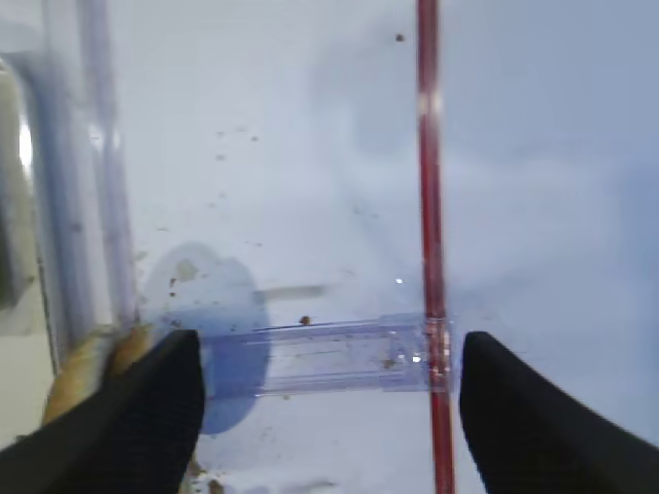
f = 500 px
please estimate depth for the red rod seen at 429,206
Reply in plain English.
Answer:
Looking through the camera, the red rod seen at 429,206 is about 10.2 inches away.
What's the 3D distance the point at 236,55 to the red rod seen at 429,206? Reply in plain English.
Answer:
The distance of the point at 236,55 from the red rod seen at 429,206 is about 4.9 inches.
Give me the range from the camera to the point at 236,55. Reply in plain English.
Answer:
The estimated depth of the point at 236,55 from the camera is 10.0 inches.
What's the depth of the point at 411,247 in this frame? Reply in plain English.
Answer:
The point at 411,247 is at a depth of 10.3 inches.
